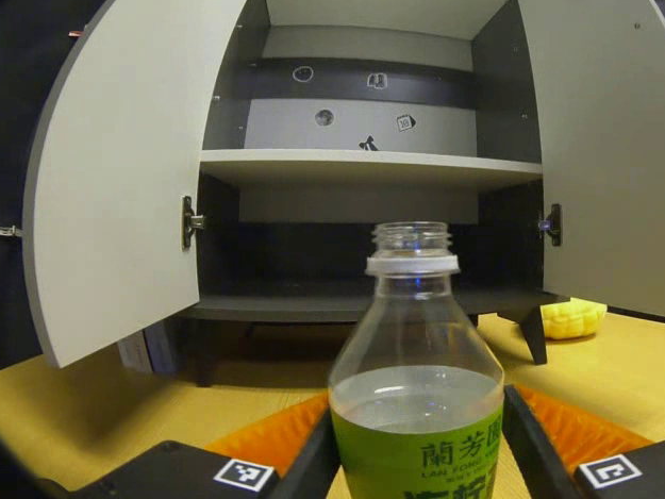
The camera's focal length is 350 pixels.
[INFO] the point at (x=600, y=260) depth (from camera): 29.4cm
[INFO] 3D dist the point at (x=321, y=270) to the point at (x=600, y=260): 49.7cm
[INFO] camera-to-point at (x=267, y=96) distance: 66.7cm
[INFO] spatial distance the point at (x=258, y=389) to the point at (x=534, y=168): 54.4cm
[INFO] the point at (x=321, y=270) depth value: 67.6cm
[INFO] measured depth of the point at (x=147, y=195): 28.8cm
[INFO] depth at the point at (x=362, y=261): 67.3cm
